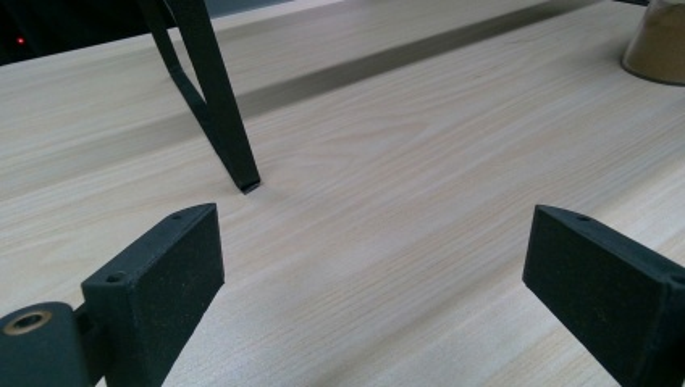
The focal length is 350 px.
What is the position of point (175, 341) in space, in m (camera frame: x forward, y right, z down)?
(0.075, -0.036, 0.032)

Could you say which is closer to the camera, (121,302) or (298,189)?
(121,302)

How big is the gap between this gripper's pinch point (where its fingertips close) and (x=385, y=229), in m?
0.126

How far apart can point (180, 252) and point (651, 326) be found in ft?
0.313

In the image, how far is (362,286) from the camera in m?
0.207

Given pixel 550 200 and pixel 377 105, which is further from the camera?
pixel 377 105

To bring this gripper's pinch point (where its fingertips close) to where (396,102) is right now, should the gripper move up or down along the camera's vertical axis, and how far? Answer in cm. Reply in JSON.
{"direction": "up", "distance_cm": 10.2}

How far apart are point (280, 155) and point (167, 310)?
0.242 m

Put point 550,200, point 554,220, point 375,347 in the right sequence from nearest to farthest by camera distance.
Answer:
point 554,220 → point 375,347 → point 550,200

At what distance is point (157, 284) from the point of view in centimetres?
6.9

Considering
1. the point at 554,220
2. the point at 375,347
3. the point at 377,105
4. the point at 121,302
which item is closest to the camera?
the point at 121,302

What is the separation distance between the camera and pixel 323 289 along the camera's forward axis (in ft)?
0.678

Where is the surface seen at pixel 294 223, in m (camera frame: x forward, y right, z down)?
(0.247, -0.034, 0.020)

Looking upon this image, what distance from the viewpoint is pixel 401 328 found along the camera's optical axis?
186 mm

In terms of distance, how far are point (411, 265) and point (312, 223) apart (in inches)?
2.91

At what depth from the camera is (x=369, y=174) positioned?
11.01 inches

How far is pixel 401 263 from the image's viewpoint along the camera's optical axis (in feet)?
0.710

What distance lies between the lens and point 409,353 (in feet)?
0.579

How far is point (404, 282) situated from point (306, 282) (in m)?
0.058

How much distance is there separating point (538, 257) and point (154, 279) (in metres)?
0.093

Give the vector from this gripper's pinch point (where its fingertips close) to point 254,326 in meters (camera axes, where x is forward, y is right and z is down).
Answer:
(0.079, -0.058, 0.065)

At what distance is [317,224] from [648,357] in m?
0.194

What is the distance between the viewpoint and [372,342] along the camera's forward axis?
18.2 cm

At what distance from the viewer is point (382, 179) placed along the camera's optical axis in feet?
0.900

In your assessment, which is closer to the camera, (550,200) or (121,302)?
(121,302)

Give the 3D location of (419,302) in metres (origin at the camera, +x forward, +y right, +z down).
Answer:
(0.196, 0.043, 0.061)

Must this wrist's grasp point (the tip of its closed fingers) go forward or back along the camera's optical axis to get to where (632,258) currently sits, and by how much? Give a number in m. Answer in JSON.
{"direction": "back", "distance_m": 0.044}
